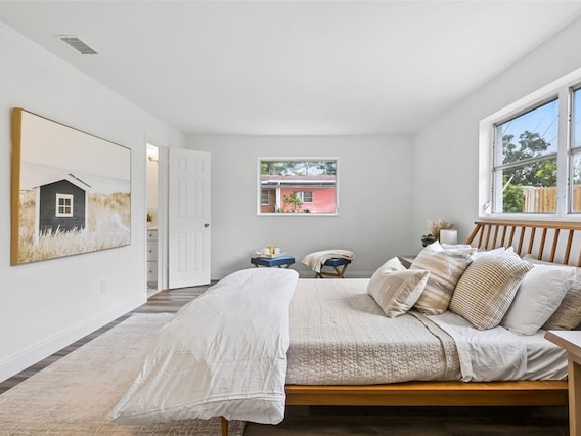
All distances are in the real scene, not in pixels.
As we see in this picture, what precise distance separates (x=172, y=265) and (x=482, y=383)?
13.7 ft

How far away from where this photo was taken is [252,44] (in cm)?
244

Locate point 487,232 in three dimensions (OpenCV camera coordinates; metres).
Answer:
(1.93, 0.15, 2.99)

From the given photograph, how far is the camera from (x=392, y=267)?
2370 millimetres

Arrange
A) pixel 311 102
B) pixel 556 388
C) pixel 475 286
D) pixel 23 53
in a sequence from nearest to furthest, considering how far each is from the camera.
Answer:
pixel 556 388
pixel 475 286
pixel 23 53
pixel 311 102

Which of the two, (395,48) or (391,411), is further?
(395,48)

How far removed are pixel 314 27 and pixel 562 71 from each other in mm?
1799

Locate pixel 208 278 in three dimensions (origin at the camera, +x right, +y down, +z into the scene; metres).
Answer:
(-1.31, 0.97, 5.01)

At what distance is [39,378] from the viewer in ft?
7.35

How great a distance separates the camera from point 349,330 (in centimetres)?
166

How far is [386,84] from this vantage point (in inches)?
124

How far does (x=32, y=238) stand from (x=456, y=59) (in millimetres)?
3698

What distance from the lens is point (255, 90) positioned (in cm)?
334

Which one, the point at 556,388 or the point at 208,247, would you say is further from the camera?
the point at 208,247

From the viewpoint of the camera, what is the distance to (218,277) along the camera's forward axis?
5.33m

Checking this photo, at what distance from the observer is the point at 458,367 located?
1504 mm

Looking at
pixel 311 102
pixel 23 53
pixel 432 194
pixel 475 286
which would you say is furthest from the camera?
pixel 432 194

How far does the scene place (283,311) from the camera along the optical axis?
1744mm

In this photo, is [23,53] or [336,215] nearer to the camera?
[23,53]

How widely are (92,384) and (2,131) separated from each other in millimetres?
1848

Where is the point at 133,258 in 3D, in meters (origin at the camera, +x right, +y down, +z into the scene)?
(-1.91, 0.49, 3.86)

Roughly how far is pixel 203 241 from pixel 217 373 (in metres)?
3.73

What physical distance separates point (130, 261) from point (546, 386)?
12.9 feet
